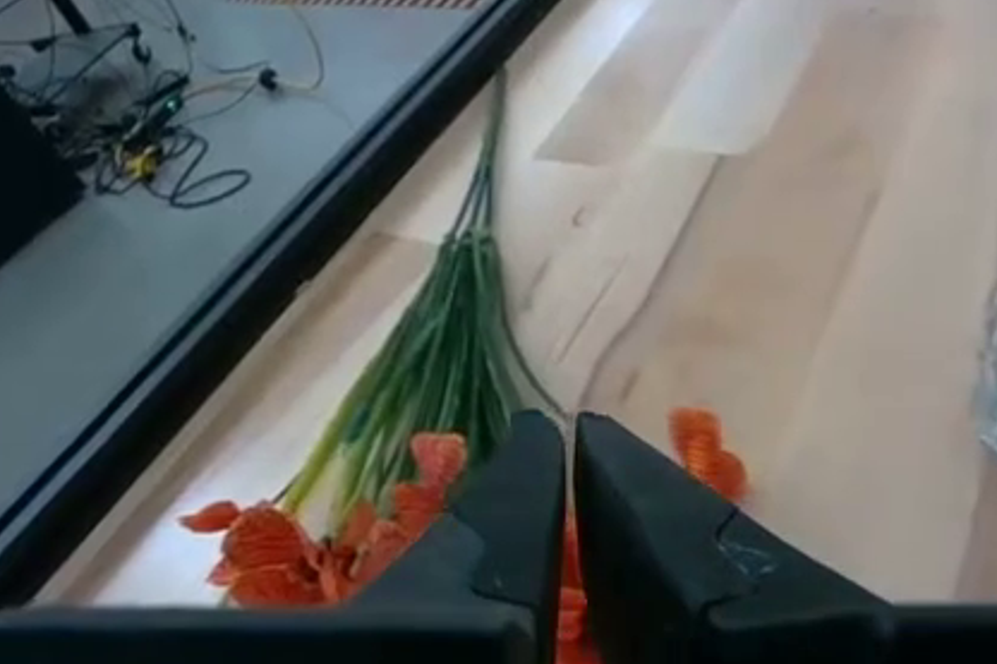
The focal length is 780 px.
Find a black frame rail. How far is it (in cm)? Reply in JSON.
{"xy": [8, 562], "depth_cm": 22.9}
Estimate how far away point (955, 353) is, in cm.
20.0
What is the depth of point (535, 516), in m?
0.073
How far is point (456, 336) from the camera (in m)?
0.242
